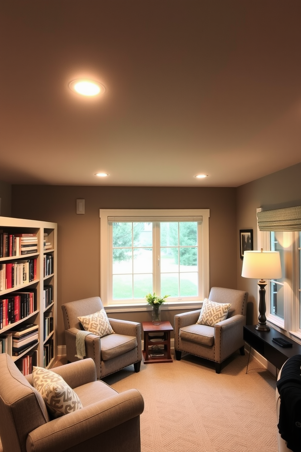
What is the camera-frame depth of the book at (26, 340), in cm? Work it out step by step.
Edges: (12, 344), (38, 335)
True size across the line of sight ≈ 27.4 cm
Size in the image = √((38 − 12)² + (344 − 335)²) = 28 px
Focal length ≈ 270 px
Distance from the camera = focal length × true size / size in the image = 270 × 27.4 / 28 = 264.2 cm
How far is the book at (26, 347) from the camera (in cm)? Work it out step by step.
Edges: (12, 351), (37, 342)
True size across the line of sight ≈ 26.7 cm
Size in the image = √((37 − 12)² + (351 − 342)²) = 27 px
Distance from the camera = focal length × true size / size in the image = 270 × 26.7 / 27 = 267.0 cm
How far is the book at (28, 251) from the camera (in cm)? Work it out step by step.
Edges: (20, 253), (37, 250)
True size across the line of sight ≈ 18.2 cm
Size in the image = √((37 − 20)² + (253 − 250)²) = 17 px
Distance from the camera = focal length × true size / size in the image = 270 × 18.2 / 17 = 289.1 cm
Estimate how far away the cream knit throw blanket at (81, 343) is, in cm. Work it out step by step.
Edges: (85, 330), (78, 358)
True size across the line of sight ≈ 33.1 cm
Size in the image = √((85 − 78)² + (358 − 330)²) = 29 px
Distance from the camera = focal length × true size / size in the image = 270 × 33.1 / 29 = 308.2 cm
